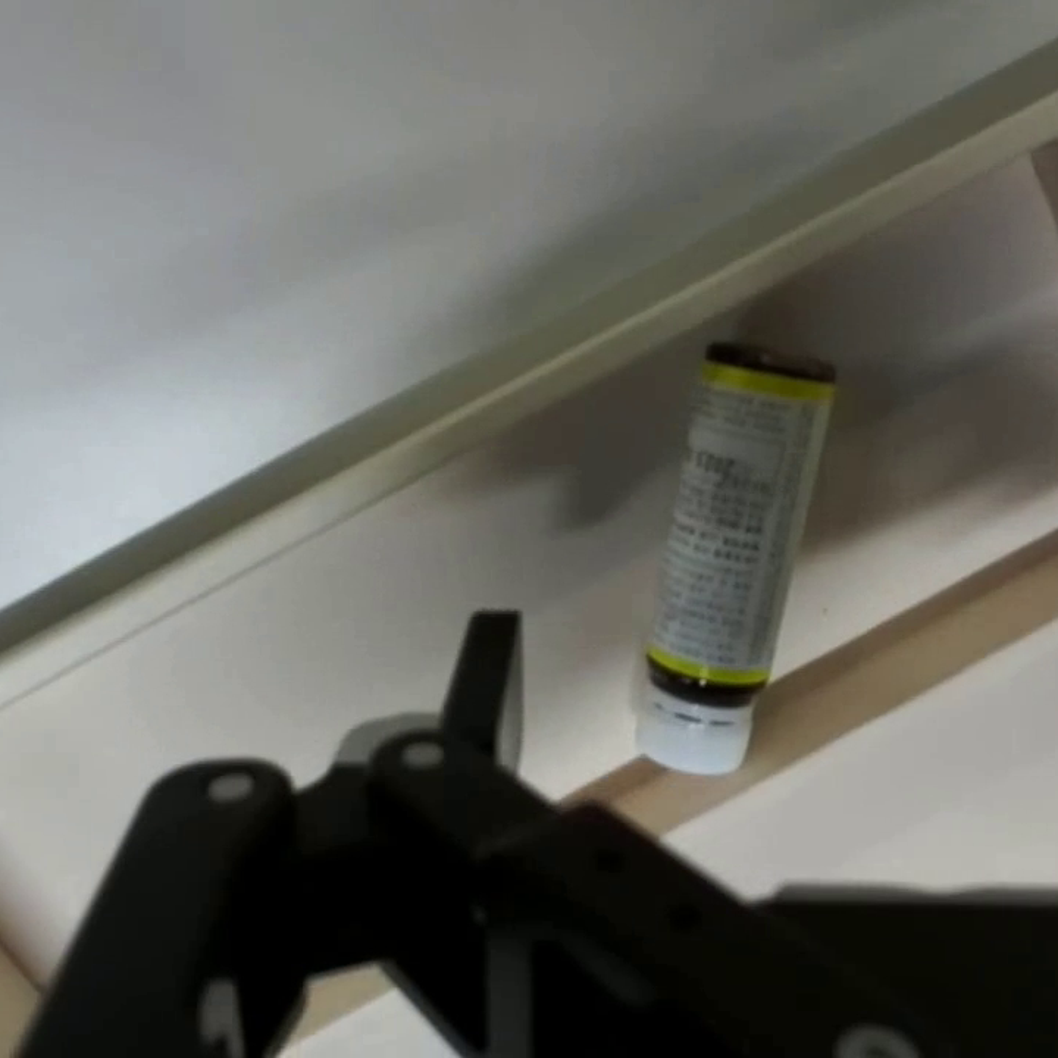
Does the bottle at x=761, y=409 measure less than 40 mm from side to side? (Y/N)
Y.

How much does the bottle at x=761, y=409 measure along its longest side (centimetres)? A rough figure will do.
I'd guess 8 cm.

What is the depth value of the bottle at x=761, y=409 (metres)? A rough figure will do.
The depth is 0.19 m.

